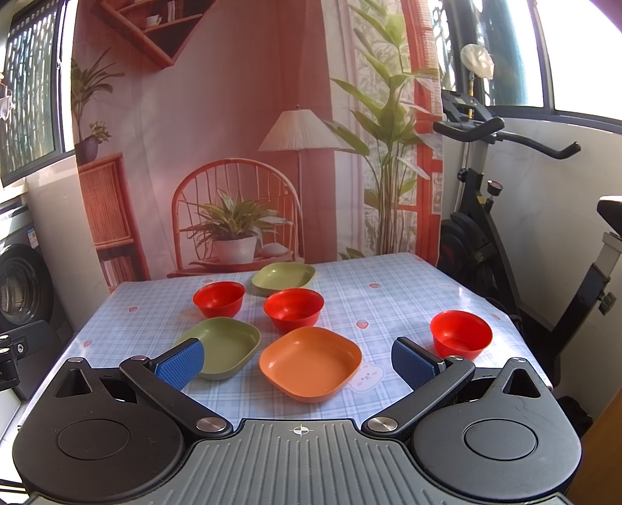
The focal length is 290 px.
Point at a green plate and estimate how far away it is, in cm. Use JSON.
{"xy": [275, 277], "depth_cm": 75.5}
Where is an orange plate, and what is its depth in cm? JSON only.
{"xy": [310, 363], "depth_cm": 46.6}
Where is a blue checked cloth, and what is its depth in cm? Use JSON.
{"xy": [379, 298], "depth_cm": 63.9}
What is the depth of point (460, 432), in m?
0.05
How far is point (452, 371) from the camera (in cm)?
7.8
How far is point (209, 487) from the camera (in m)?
0.04
